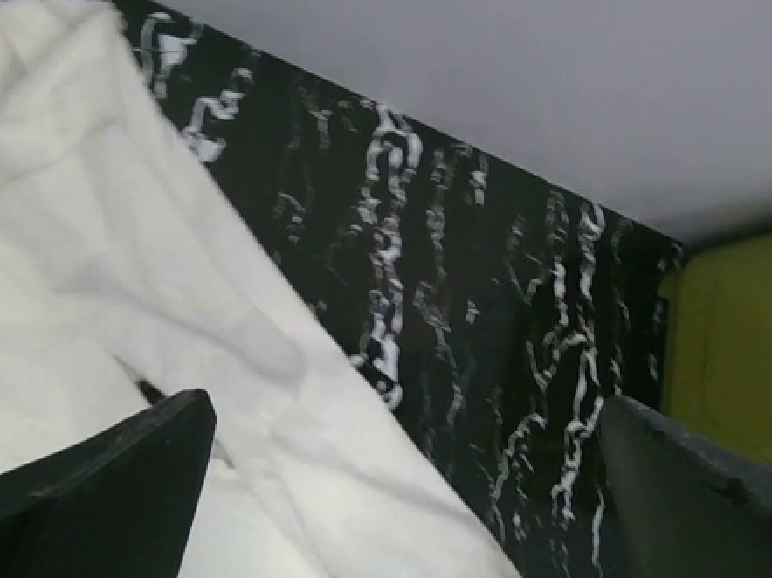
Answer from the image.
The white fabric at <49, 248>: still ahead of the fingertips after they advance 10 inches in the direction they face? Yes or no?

No.

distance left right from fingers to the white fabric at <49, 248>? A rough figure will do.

Maybe 19 centimeters left.

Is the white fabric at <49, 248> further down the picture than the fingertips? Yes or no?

No.

